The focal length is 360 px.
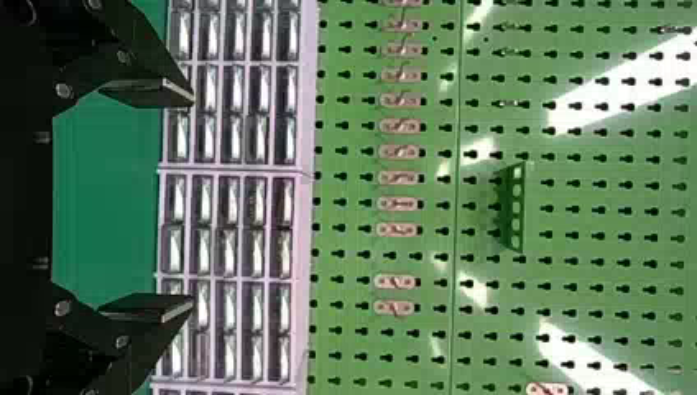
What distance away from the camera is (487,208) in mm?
677

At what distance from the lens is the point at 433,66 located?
68.4 centimetres

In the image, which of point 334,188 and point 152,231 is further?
point 334,188

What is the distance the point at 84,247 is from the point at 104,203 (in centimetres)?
5.9

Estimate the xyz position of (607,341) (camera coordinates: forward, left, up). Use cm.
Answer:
(66.6, -48.8, -26.7)

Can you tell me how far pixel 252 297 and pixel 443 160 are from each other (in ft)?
1.380

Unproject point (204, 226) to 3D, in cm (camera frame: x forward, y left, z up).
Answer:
(53.8, 22.1, -3.9)

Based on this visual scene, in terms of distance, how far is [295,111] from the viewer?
21.33 inches

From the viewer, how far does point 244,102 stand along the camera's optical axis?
54.3 centimetres

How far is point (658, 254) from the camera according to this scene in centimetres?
66.5

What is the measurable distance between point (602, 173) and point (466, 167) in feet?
0.852

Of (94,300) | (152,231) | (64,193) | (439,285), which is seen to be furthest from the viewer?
(439,285)

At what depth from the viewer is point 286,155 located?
53.7 cm

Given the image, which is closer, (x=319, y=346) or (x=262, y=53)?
(x=262, y=53)

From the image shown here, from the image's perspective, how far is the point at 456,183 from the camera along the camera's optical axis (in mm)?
681

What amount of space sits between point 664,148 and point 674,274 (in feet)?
0.779

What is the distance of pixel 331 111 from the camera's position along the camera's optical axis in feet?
2.265

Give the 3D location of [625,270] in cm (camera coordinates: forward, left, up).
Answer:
(66.7, -52.3, -13.3)

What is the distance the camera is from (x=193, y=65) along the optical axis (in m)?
0.547

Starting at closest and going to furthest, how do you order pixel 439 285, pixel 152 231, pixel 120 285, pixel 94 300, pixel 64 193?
pixel 64 193, pixel 94 300, pixel 120 285, pixel 152 231, pixel 439 285

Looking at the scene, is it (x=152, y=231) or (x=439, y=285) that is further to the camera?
(x=439, y=285)

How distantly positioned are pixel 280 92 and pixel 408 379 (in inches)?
22.39
